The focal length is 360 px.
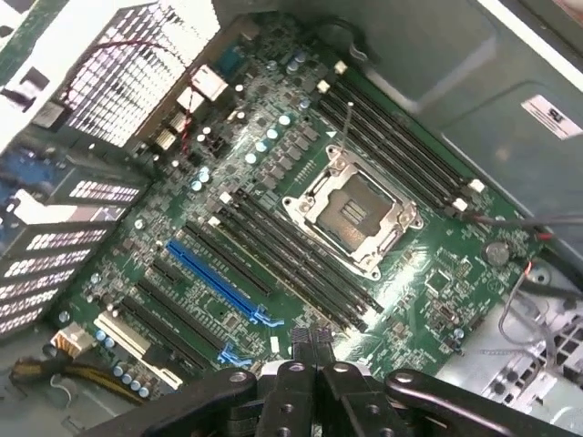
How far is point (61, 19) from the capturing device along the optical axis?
5.69 inches

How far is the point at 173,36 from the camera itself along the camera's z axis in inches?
8.55

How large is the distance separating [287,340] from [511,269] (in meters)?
0.200

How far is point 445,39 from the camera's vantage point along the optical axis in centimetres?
20.1

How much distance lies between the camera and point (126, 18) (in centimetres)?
17.1

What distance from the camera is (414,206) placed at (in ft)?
0.972

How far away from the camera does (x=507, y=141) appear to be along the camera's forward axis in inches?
9.29

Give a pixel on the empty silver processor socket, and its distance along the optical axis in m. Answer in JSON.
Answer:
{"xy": [350, 209], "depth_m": 0.297}

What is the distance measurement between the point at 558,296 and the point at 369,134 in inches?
8.89

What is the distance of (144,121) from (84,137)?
0.178 ft

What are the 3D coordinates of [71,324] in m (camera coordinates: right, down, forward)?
(-0.181, 0.084, 0.293)

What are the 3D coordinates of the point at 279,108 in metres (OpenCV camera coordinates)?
(-0.009, -0.095, 0.296)

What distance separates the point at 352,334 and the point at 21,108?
0.868ft

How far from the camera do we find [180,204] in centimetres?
29.7

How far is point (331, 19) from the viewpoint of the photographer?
26.1 centimetres

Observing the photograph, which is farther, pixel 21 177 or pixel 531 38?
pixel 21 177

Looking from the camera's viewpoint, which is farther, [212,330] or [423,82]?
[212,330]

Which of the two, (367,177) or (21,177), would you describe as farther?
(367,177)
